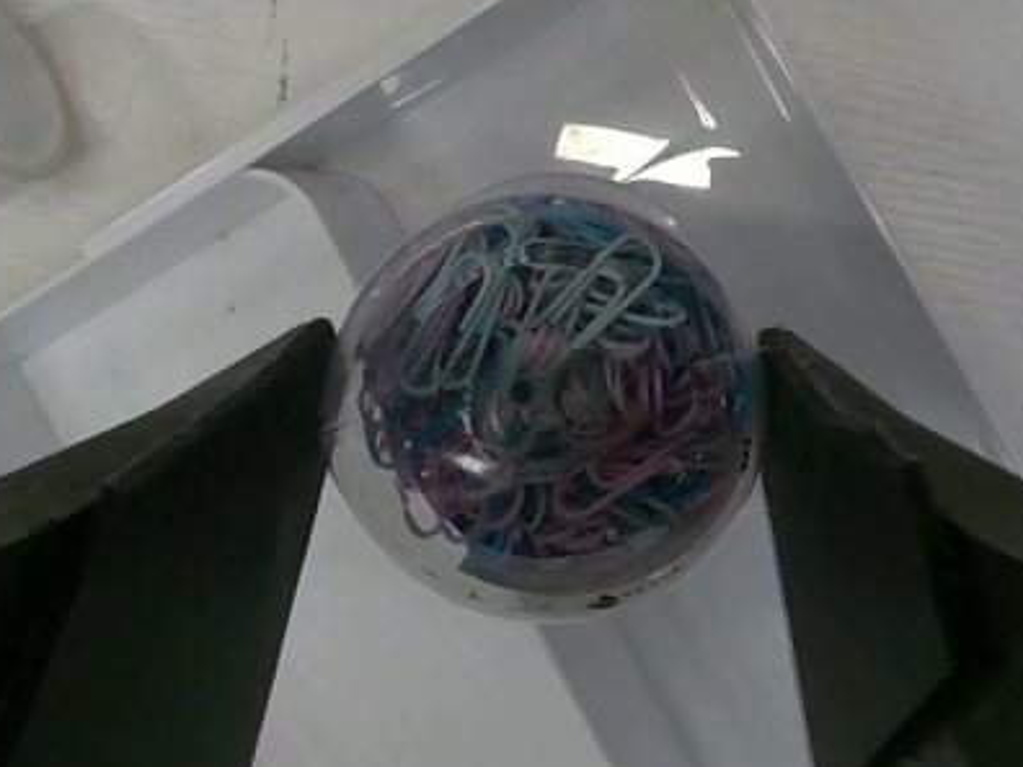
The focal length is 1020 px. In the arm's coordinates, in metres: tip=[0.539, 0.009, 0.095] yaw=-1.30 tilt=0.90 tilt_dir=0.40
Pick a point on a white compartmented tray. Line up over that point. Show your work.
White compartmented tray: pixel (629, 68)
Spot straight below the gripper: (544, 352)
Offset right in the image ~ 0.004 m
Offset up in the image ~ 0.054 m
Image right, in the arm's axes = (cos(yaw), sin(yaw)) = (cos(-1.30), sin(-1.30)) = (0.267, -0.964)
Image up, in the arm's axes = (-sin(yaw), cos(yaw)) = (0.964, 0.267)
Move = offset right * image right + offset up * image up = 0.004 * (0.267, -0.964) + 0.054 * (0.964, 0.267) = (0.053, 0.011) m
Target = tip + move = (0.539, 0.009) + (0.053, 0.011) = (0.592, 0.020) m
Length of the move = sqrt(0.053**2 + 0.011**2) = 0.054 m
Lined up before moving (within 0.02 m)? 0.054 >= 0.02, so no
